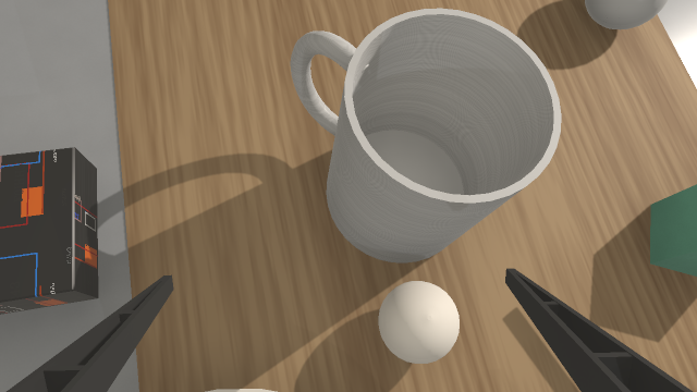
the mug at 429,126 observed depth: 27.1 cm
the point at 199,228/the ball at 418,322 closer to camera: the ball at 418,322
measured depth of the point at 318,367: 23.6 cm
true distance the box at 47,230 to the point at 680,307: 34.2 cm
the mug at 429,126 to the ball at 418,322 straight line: 11.7 cm
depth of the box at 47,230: 21.7 cm
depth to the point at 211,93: 28.2 cm
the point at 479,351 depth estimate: 24.8 cm
